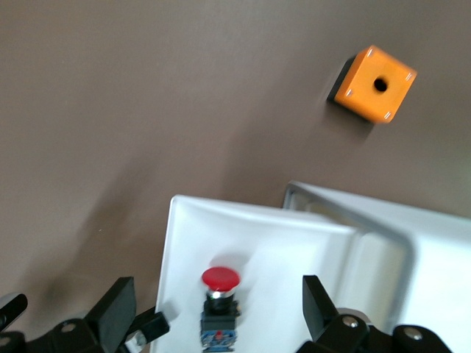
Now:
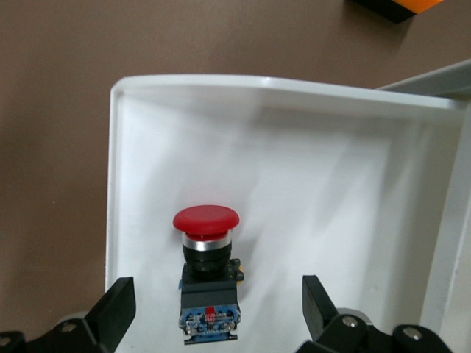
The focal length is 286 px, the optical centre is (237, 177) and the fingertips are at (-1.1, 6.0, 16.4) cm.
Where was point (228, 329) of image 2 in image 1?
[229, 344]
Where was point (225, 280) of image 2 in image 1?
[229, 315]
